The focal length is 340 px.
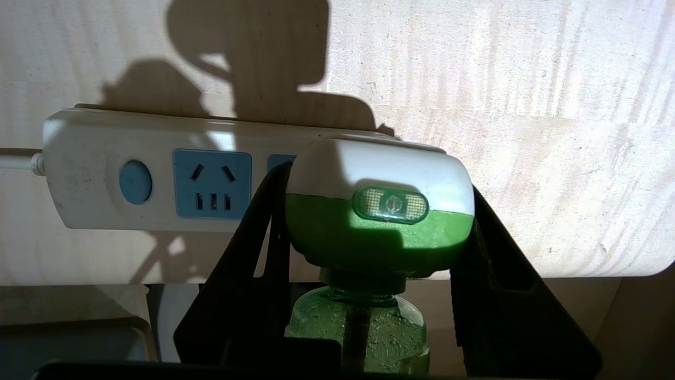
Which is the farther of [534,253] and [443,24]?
[534,253]

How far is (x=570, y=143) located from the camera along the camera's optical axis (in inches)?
8.41

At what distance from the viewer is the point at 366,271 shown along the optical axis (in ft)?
0.285

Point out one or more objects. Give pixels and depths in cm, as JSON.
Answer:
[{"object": "counter", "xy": [553, 132], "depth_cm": 20.9}, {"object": "power strip", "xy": [158, 169], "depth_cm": 16.0}]

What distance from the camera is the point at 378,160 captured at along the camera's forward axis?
0.284 ft

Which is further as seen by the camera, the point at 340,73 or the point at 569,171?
the point at 569,171

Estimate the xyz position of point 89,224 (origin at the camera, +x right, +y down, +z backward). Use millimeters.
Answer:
(-122, 16, -165)

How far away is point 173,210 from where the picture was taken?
0.168 m

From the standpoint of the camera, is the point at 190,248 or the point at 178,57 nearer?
the point at 178,57

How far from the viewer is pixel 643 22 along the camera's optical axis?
0.190 meters

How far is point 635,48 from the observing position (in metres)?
0.196

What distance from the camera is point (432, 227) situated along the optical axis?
8.5 centimetres

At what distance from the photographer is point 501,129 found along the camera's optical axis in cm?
20.5

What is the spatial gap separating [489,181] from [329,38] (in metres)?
0.132

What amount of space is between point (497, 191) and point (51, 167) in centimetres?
24.2

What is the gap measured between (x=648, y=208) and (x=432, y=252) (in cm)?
24.9

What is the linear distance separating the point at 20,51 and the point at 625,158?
344 millimetres

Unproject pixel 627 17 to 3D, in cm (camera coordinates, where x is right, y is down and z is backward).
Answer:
(16.2, -9.8, -18.9)
